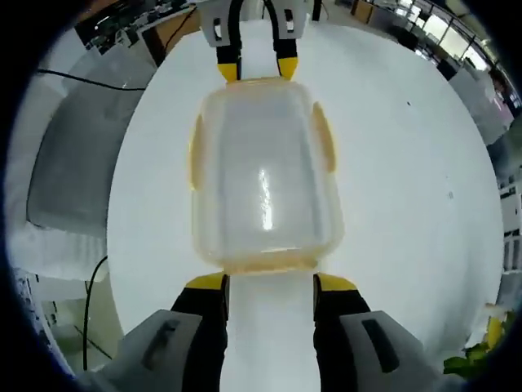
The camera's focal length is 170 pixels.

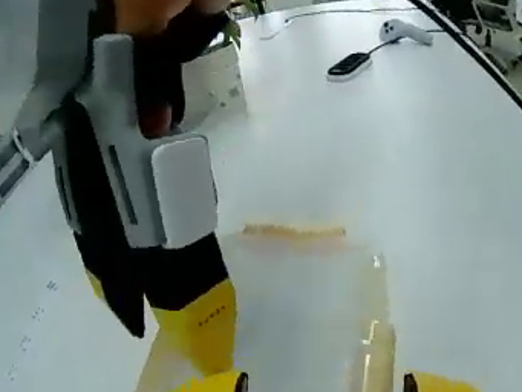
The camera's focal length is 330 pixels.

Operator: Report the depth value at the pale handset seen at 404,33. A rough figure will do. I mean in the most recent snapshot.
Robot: 62 centimetres or so.
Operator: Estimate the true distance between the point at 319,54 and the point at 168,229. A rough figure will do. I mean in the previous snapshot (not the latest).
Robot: My estimate is 45 centimetres.
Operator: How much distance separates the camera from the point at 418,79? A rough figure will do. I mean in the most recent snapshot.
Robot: Roughly 46 centimetres.
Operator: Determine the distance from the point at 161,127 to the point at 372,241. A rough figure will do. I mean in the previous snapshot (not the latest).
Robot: About 35 centimetres apart.
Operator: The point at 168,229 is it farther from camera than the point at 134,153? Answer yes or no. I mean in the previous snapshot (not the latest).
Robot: no
